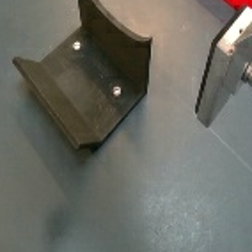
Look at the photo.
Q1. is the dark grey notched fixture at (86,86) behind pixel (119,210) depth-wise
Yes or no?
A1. yes

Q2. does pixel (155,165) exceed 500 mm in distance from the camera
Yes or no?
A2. no

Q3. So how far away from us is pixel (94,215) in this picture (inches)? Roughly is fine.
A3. 11 in

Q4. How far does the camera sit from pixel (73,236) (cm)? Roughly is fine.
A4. 28 cm

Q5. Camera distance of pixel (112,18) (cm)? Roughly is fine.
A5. 31 cm

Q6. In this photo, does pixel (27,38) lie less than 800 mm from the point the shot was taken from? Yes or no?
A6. yes

